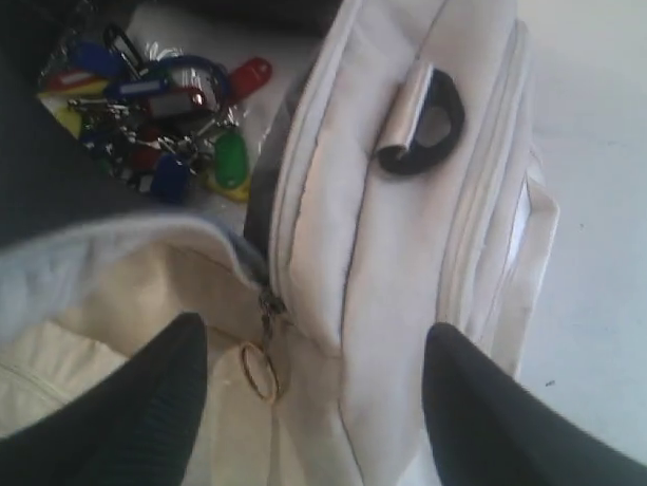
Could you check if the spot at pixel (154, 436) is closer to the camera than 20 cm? Yes.
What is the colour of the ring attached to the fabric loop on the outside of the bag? Black
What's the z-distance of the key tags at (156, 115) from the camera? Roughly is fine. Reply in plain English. The distance from the camera to the key tags at (156, 115) is 45 cm.
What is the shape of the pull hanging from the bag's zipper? The zipper pull is shaped like a rounded ring with an open centre.
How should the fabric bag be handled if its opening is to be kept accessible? The bag should be grasped gently by the edge of its fabric, taking care not to pinch the opening shut or snag the zipper.
